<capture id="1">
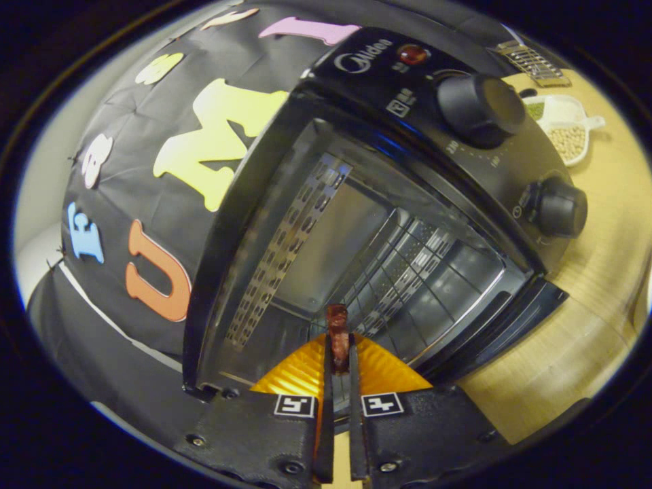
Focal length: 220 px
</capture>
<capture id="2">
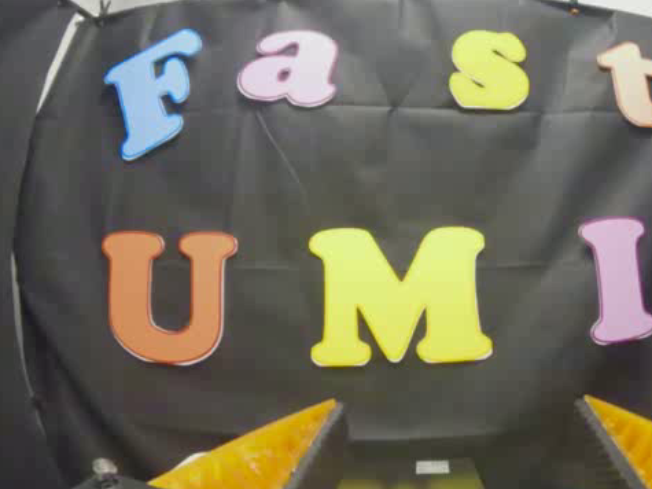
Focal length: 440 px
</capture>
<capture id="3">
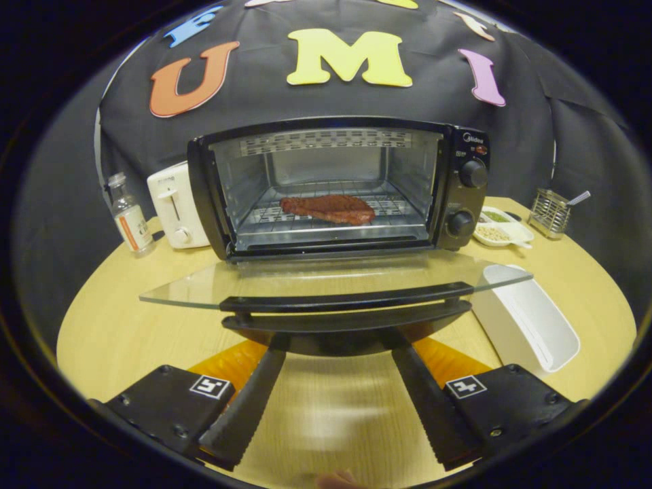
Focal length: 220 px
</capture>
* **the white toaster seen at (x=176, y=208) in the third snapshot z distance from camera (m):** 0.281
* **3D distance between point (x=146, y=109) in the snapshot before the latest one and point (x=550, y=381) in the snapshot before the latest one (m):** 1.128
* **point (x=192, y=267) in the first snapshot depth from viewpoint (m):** 0.481
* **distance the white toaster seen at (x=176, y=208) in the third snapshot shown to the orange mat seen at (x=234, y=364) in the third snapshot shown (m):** 0.300
